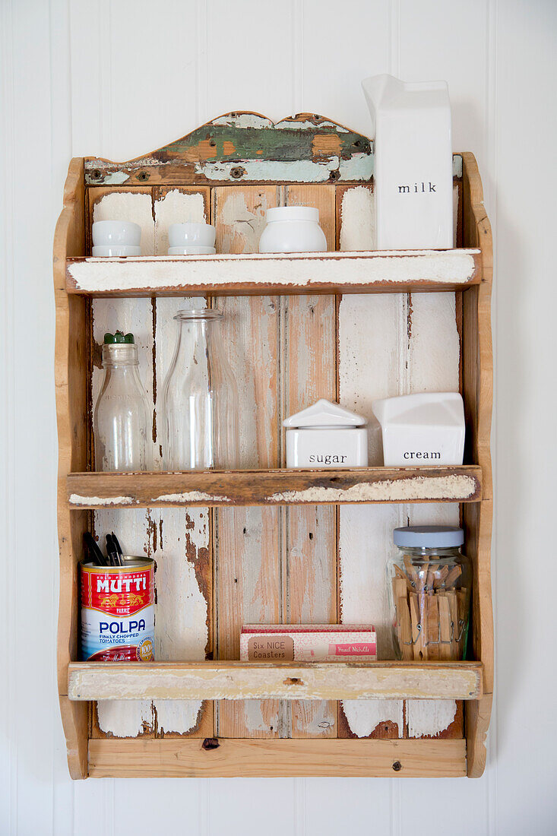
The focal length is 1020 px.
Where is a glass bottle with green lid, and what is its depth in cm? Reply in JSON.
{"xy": [121, 410], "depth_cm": 104.6}
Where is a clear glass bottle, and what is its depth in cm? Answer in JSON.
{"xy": [200, 398], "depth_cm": 103.3}
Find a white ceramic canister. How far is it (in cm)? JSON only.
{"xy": [410, 163], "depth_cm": 99.5}
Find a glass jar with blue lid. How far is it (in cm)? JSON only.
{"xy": [429, 593], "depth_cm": 101.9}
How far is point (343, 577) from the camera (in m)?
1.07
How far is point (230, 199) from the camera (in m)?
1.07
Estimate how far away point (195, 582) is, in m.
1.07
